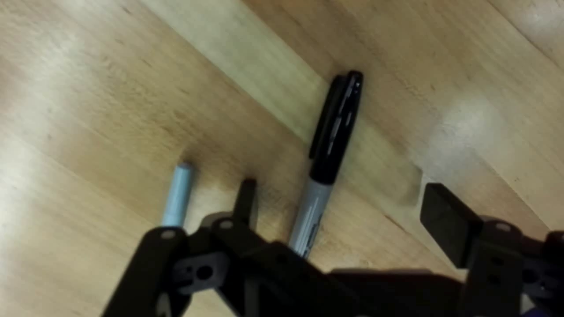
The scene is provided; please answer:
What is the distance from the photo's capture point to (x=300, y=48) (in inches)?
5.39

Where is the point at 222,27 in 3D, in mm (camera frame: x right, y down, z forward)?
(-24, -53, 132)

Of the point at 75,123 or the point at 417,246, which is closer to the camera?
the point at 75,123

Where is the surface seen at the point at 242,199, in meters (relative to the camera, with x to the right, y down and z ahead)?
(-0.017, 0.017, 0.134)

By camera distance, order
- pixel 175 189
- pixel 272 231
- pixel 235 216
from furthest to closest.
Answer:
pixel 272 231 > pixel 175 189 > pixel 235 216

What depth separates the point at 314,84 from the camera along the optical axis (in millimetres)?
142

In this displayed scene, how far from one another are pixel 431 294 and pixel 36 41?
0.164 meters

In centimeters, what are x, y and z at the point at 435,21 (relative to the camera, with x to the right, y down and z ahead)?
(6.5, -5.9, 13.9)

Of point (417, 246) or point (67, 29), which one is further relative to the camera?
point (417, 246)

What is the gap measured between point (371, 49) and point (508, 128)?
0.266 feet

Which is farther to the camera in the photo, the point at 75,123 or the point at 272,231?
the point at 272,231

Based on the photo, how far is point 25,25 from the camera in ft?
0.409

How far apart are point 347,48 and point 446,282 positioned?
97 millimetres

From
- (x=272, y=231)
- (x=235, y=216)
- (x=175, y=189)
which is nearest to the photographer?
(x=235, y=216)

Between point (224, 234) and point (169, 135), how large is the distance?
0.058 m

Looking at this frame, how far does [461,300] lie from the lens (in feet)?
0.242

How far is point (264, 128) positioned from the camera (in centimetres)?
14.6

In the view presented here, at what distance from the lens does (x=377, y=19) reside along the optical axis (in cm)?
13.6

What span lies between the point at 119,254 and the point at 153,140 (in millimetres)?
62

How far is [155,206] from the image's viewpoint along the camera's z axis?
0.502 ft

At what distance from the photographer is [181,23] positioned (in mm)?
130

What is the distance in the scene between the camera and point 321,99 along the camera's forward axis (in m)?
0.145

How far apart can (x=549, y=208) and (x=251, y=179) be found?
162mm
